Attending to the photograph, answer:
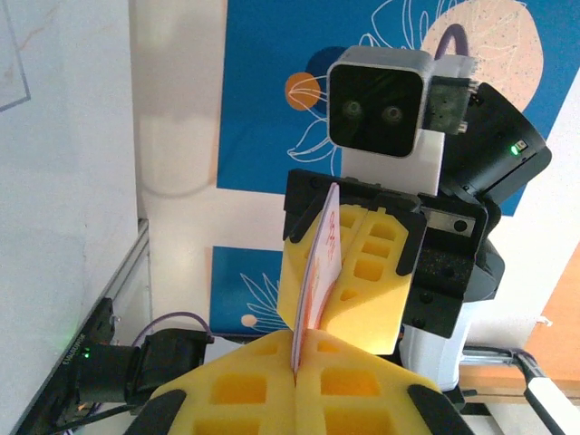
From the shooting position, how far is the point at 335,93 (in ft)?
0.53

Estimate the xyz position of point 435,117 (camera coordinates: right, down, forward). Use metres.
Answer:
(0.062, -0.043, 0.153)

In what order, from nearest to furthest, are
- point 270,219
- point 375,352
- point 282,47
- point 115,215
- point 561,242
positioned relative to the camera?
point 375,352 → point 115,215 → point 282,47 → point 270,219 → point 561,242

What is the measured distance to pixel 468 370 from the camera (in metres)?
0.93

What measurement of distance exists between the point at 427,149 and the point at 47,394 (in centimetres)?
41.1

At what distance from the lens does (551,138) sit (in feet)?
2.17

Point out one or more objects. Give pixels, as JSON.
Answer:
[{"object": "card", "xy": [319, 263]}]

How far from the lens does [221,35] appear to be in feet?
1.81

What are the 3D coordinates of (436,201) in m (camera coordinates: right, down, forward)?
(0.074, -0.008, 0.180)

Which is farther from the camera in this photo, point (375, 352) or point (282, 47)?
point (282, 47)

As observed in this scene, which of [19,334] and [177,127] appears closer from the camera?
[19,334]

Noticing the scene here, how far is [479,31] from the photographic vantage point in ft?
1.88

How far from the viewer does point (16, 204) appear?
0.28 m

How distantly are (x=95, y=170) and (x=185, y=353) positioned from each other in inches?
9.47

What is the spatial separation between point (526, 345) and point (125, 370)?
970 mm

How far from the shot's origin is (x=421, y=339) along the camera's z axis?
359mm

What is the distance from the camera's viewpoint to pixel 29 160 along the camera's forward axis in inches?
11.47

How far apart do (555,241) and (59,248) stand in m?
0.92
